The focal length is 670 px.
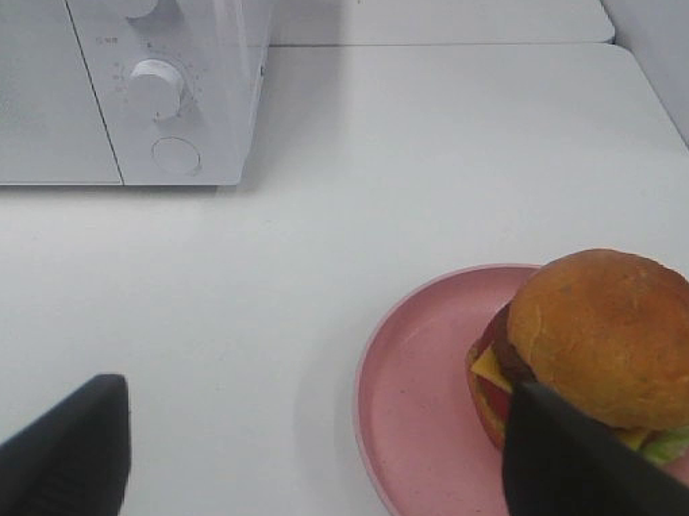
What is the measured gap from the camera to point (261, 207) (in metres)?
0.53

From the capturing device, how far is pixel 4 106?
1.541ft

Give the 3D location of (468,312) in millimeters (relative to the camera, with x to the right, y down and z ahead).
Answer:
(79, 35, 434)

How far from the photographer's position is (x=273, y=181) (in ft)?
1.80

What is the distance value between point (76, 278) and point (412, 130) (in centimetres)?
30.4

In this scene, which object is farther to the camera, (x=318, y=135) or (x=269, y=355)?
(x=318, y=135)

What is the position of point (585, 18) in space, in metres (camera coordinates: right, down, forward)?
(0.253, -0.253, 0.722)

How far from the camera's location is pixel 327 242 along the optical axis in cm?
49.7

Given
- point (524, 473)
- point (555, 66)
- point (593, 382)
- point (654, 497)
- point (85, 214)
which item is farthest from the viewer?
point (555, 66)

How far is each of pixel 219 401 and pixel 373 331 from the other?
101 mm

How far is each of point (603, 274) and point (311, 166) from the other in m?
0.28

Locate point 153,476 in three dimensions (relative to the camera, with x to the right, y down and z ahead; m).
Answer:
(-0.105, 0.119, 0.370)

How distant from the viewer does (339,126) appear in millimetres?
599

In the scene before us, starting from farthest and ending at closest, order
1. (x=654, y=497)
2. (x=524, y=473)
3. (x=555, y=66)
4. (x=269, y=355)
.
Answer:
1. (x=555, y=66)
2. (x=269, y=355)
3. (x=524, y=473)
4. (x=654, y=497)

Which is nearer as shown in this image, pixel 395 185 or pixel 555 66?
pixel 395 185

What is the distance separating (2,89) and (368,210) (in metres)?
0.27

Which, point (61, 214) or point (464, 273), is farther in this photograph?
point (61, 214)

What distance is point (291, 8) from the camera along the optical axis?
0.75 metres

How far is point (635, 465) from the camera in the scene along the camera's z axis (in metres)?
0.09

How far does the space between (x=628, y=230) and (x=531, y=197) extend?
7.3 centimetres

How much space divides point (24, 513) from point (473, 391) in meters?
0.32

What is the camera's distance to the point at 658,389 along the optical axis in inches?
12.28

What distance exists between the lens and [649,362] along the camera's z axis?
31.2 cm
